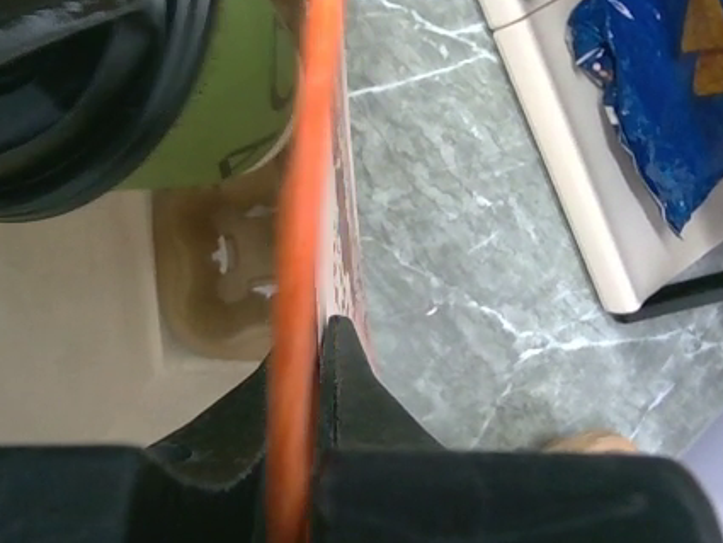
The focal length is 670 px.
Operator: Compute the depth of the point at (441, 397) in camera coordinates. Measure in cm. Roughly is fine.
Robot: 48
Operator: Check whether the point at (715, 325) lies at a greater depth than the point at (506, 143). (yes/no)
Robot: yes
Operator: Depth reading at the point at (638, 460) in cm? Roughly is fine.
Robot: 3
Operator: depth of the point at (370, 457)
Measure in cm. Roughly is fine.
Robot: 3
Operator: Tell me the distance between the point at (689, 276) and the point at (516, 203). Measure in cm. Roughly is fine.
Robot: 16
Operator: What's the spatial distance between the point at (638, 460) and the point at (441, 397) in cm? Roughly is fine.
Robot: 45
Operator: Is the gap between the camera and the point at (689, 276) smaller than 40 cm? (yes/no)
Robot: no
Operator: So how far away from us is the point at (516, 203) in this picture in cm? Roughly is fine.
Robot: 48
